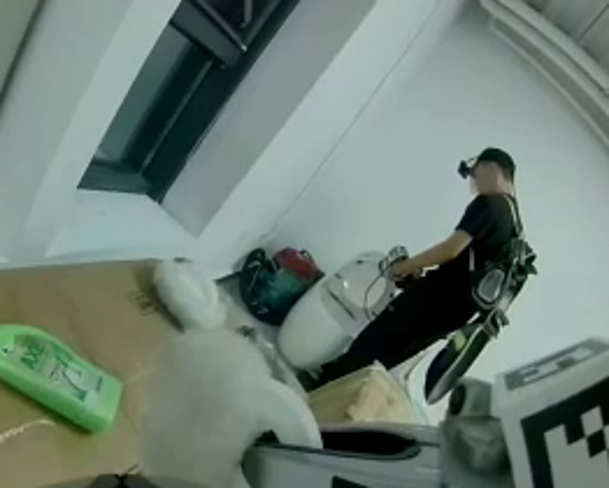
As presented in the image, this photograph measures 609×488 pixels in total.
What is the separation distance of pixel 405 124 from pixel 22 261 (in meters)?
2.468

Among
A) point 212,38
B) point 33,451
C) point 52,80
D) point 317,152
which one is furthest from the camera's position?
point 317,152

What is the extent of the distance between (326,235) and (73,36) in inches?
89.12

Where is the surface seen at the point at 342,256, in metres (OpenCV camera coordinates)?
(0.267, 0.087, 2.651)

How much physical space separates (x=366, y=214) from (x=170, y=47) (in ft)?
5.630

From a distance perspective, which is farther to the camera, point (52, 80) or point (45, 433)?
point (52, 80)

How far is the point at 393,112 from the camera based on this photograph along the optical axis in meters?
2.531

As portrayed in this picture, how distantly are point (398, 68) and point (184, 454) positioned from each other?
2.147 meters

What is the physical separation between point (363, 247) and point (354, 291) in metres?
0.396

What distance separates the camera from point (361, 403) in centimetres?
74.4

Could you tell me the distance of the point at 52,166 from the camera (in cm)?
49.8

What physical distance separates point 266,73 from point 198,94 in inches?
10.28

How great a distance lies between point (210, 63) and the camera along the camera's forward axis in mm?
1277

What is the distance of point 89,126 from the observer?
0.524 metres

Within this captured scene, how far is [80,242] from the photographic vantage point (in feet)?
2.517

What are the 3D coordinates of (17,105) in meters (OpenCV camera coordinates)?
(-0.482, -0.288, 0.488)

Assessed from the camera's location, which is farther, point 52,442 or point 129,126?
point 129,126

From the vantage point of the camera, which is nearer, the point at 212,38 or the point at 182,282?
the point at 182,282

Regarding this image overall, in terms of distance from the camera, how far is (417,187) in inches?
100.62

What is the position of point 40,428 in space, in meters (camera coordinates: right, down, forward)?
(-0.269, 0.203, 0.270)

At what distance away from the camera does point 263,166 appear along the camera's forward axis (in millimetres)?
1407

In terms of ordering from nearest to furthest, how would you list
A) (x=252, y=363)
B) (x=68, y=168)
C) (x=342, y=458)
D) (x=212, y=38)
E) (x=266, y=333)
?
(x=342, y=458) < (x=252, y=363) < (x=68, y=168) < (x=212, y=38) < (x=266, y=333)

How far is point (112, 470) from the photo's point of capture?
1.025 feet
